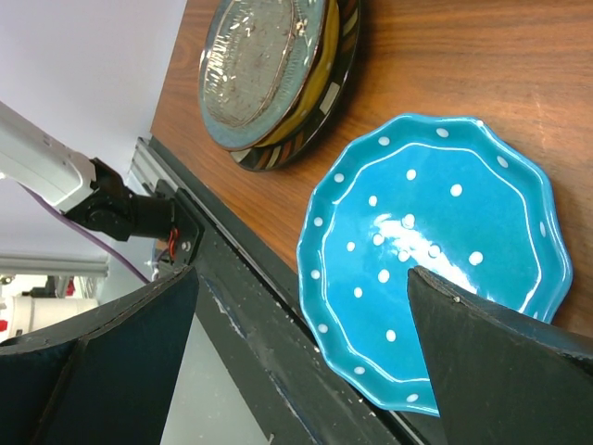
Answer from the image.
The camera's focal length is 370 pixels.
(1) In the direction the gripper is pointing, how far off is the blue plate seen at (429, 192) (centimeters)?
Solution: 9.6 centimetres
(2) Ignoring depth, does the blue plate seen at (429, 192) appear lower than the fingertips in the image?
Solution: no
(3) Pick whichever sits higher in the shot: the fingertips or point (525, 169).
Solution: point (525, 169)
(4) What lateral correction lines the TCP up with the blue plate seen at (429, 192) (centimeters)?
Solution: right by 8.7 centimetres
